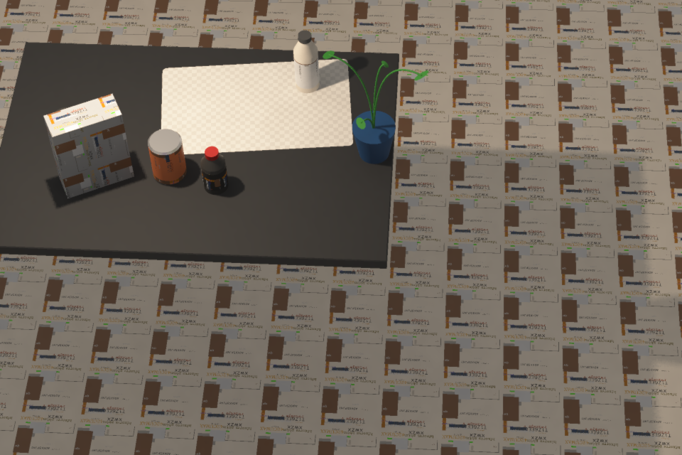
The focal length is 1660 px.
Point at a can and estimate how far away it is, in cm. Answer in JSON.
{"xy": [167, 156], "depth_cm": 355.7}
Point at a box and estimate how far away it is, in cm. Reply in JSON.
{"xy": [89, 145], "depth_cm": 352.0}
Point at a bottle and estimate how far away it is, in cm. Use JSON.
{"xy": [214, 171], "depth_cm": 355.4}
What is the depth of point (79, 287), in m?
4.483
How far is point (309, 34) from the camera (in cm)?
367.3
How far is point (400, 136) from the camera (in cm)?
477.2
